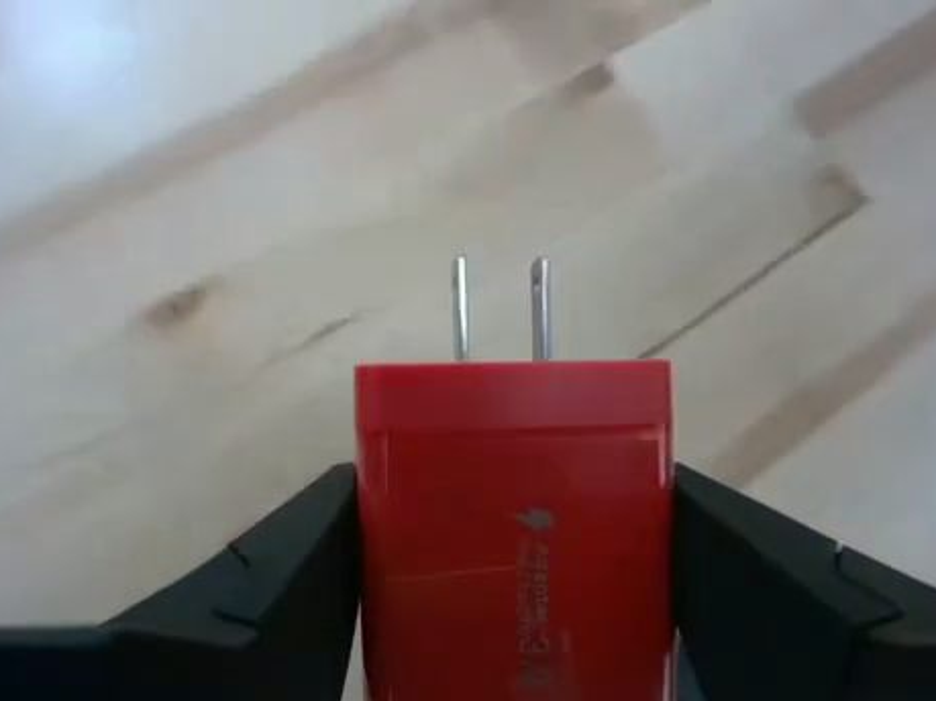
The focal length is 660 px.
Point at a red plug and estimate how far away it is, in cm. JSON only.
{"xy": [514, 534], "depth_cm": 9.1}
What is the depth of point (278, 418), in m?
0.172
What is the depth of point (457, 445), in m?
0.090
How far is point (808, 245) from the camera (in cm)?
20.5
